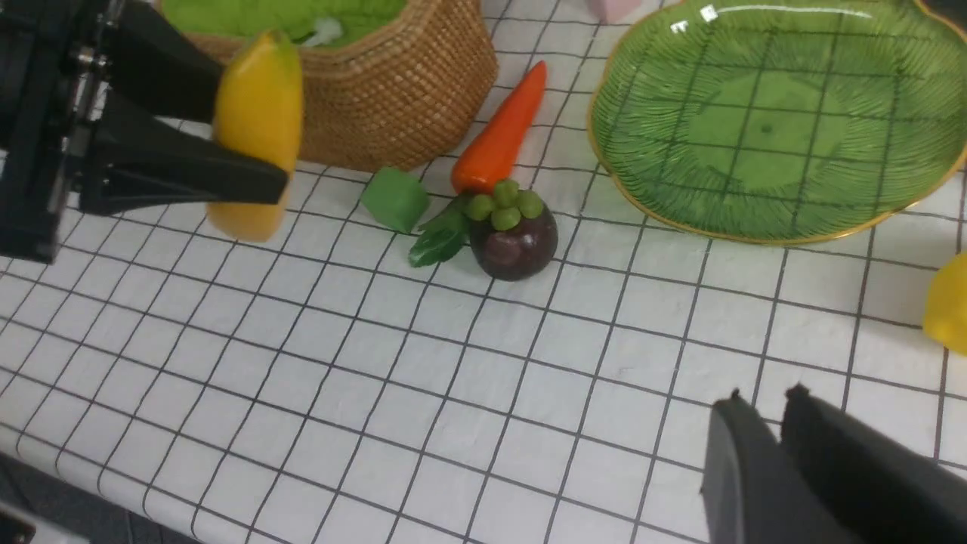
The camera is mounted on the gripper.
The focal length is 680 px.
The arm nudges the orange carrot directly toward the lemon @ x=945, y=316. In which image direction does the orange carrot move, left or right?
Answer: Right
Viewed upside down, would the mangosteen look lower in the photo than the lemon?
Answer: Yes
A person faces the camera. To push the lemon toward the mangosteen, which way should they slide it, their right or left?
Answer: Right
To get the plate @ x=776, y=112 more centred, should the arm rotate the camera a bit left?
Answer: No
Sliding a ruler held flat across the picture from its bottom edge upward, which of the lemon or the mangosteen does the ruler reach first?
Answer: The lemon
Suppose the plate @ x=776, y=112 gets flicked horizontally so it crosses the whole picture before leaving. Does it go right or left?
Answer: Left
